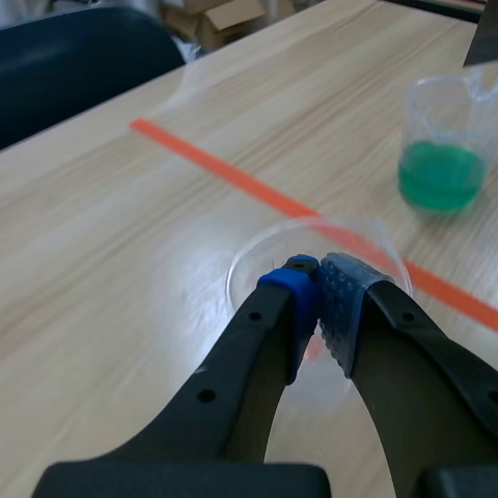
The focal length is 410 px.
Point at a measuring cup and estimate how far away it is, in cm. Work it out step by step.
Pixel: (463, 123)
Endpoints: (455, 211), (469, 73)
Apparent size = √((469 - 455)² + (211 - 73)²) = 139 px
Real size ≈ 12.2 cm
Depth = focal length × real size / apparent size = 410 × 12.2 / 139 = 36.0 cm
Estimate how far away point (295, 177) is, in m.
0.40
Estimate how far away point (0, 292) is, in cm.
31.1
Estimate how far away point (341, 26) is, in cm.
65.7
